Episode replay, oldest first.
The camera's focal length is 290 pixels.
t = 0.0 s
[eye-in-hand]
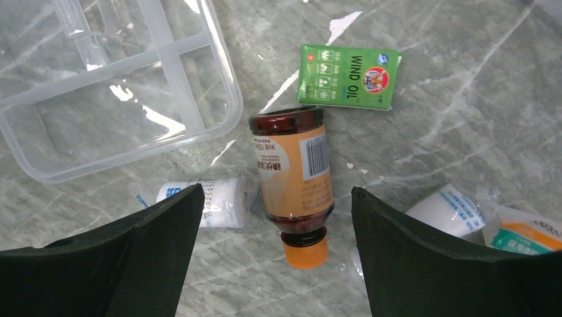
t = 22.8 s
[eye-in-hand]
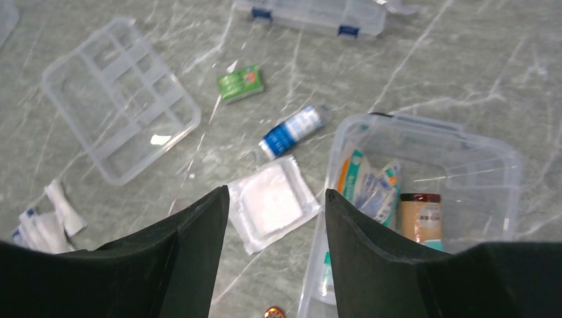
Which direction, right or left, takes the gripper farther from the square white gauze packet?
right

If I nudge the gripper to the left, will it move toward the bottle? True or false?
false

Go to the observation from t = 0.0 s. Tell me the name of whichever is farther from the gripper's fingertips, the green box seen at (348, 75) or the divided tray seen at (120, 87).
the divided tray

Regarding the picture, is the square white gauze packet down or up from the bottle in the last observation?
down

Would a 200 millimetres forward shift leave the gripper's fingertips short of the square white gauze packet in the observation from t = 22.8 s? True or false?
false

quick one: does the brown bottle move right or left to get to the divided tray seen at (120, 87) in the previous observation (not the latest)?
left

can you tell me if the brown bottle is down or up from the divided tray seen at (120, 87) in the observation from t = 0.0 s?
down

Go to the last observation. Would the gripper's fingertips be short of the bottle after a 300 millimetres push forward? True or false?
false

